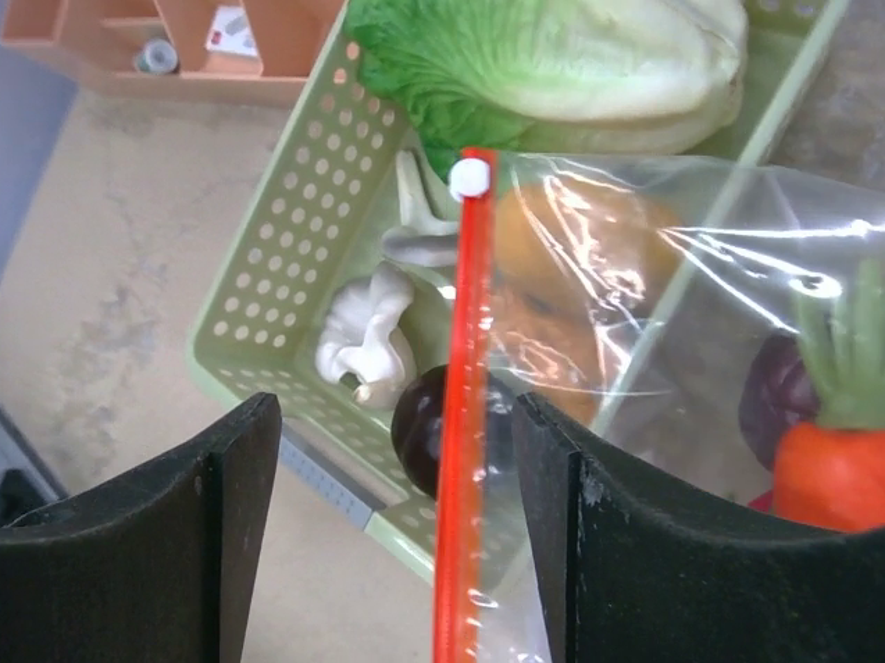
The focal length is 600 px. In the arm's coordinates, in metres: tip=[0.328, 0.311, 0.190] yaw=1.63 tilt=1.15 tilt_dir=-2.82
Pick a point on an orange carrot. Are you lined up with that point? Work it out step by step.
Orange carrot: at (859, 476)
Spot straight below the gripper: (493, 418)
Error right in the image ~ 0.102 m
Error up in the image ~ -0.019 m
Image right, in the arm's axes = (cos(yaw), sin(yaw)) = (cos(1.63), sin(1.63)) = (-0.059, 0.998)
Image up, in the arm's axes = (-sin(yaw), cos(yaw)) = (-0.998, -0.059)
Move = error right * image right + error up * image up = 0.102 * (-0.059, 0.998) + (-0.019) * (-0.998, -0.059) = (0.013, 0.103) m
Goal = tip + move = (0.328, 0.311) + (0.013, 0.103) = (0.341, 0.414) m
Distance to move = sqrt(0.013**2 + 0.103**2) = 0.104 m
Lined up (within 0.02 m)? 0.104 >= 0.02, so no
